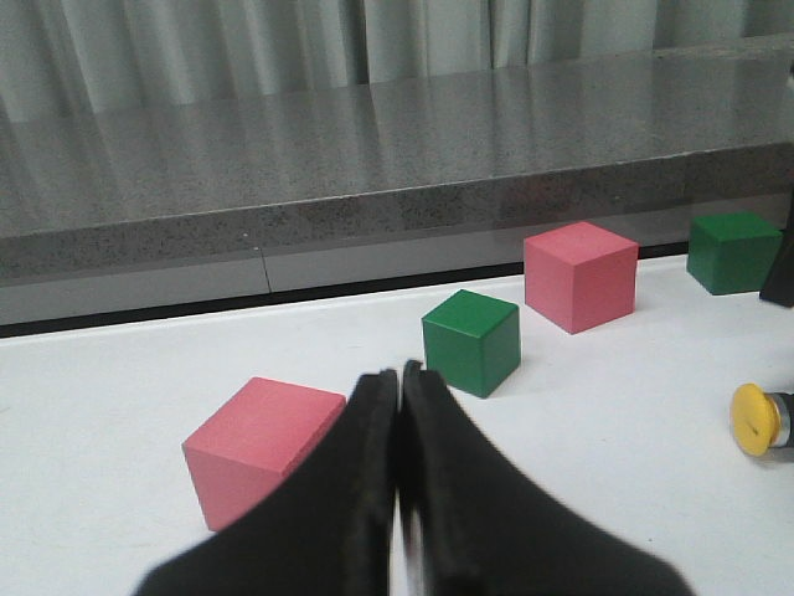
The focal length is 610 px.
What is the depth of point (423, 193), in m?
0.52
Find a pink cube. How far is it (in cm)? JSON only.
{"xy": [579, 266], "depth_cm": 43.9}
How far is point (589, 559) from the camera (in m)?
0.06
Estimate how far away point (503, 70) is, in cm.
106.4
